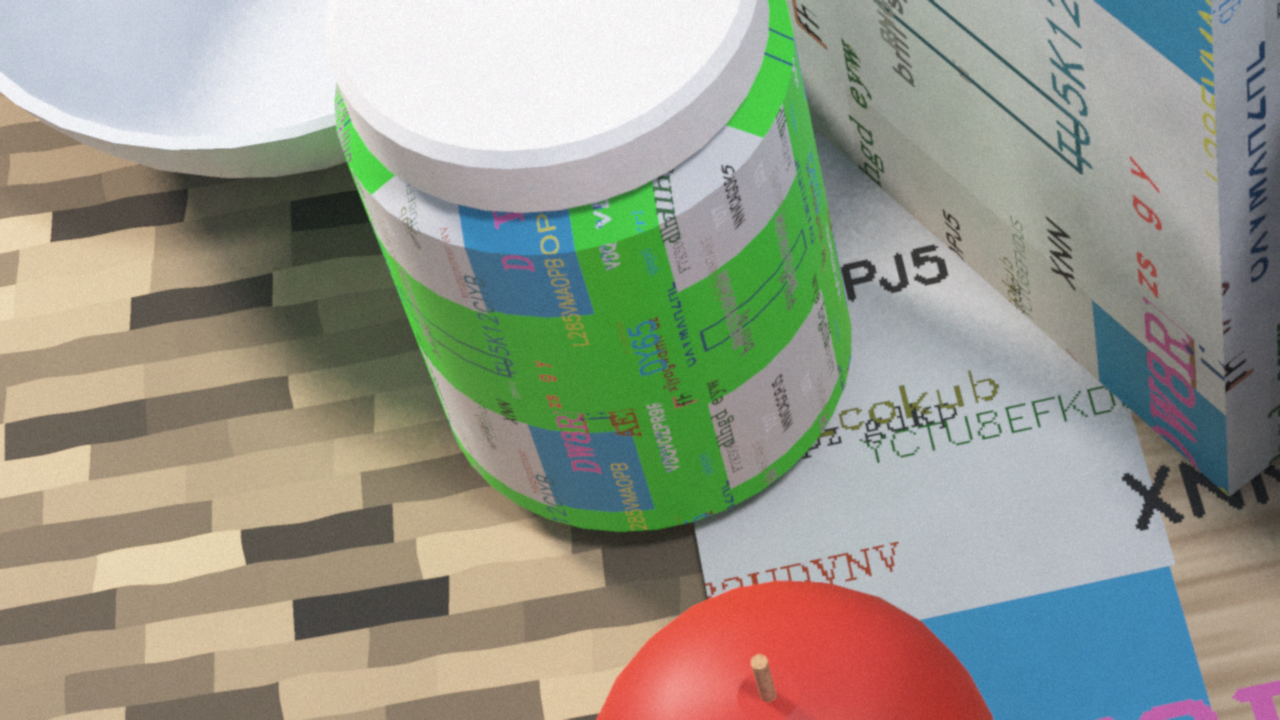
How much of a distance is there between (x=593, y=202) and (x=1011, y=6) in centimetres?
7.5

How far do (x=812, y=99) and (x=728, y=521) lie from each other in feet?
0.295

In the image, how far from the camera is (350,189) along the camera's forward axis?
63.2cm

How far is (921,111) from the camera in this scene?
0.564 meters

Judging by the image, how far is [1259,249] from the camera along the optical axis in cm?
50.3

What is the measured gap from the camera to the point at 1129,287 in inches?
21.01

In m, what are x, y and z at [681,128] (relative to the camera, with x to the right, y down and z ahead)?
(0.006, -0.036, 0.489)

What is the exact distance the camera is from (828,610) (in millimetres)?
488

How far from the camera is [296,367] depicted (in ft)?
1.995

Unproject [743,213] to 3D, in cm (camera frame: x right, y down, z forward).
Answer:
(1.7, -2.4, 50.9)

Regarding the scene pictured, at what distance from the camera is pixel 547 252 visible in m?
0.497

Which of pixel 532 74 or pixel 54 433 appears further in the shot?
pixel 54 433

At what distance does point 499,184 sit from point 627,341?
0.042m

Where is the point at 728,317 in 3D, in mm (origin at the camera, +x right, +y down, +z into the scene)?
(15, -7, 523)

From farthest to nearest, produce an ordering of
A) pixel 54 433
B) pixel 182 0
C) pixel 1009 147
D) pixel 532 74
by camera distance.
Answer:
pixel 182 0 > pixel 54 433 > pixel 1009 147 > pixel 532 74

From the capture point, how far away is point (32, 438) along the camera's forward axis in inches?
23.98

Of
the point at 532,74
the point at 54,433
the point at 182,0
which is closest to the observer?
the point at 532,74

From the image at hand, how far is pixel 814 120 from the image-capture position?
61.4 cm

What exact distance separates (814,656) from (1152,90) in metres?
0.100

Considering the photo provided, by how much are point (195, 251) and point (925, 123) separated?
155 millimetres

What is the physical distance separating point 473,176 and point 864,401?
118 millimetres

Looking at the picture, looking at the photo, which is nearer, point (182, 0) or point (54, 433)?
point (54, 433)

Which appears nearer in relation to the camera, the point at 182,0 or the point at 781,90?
the point at 781,90
